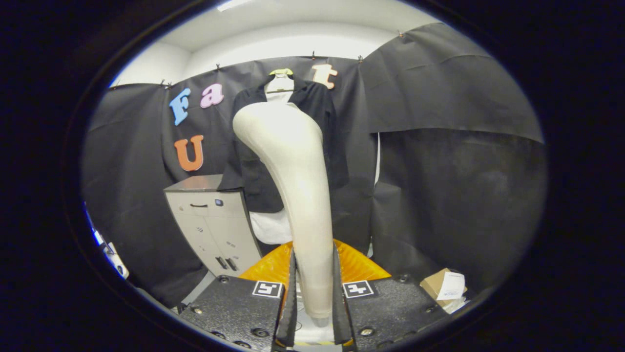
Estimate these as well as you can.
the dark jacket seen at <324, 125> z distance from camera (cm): 59
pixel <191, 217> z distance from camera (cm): 61
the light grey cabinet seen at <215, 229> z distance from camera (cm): 64
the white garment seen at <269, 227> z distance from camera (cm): 59
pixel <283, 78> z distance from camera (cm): 56
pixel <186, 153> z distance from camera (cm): 92
